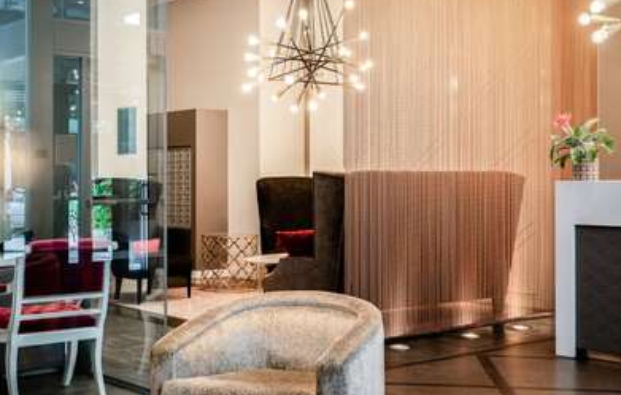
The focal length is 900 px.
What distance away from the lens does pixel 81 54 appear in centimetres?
462

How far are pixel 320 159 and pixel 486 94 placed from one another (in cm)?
383

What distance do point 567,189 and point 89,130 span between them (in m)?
3.26

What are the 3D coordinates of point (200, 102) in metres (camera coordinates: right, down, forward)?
(-1.31, -1.14, 10.69)

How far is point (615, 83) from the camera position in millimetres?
7846

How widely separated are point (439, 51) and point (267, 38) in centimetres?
401

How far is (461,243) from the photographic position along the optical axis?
272 inches

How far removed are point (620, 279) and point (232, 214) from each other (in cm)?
532

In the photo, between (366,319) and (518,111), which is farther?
(518,111)

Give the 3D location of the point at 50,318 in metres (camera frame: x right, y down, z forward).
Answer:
(-1.31, 0.61, 4.48)

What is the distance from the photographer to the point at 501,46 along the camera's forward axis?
7.27 meters

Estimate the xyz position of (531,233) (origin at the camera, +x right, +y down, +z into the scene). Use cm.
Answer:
(181, 30, 758)

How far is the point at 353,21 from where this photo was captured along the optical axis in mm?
6414

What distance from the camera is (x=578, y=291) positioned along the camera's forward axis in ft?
20.2

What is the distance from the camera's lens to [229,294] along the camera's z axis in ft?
31.0

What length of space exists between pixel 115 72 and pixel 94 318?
4.27 ft

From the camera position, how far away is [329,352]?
3.13m

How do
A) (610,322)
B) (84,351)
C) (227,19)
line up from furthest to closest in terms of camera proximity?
(227,19), (610,322), (84,351)

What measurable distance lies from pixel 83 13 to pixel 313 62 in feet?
14.8

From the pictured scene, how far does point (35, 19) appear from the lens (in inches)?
174

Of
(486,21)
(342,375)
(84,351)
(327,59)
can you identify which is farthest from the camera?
(327,59)

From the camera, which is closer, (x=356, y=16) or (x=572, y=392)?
(x=572, y=392)

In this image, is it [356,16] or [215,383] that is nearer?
[215,383]
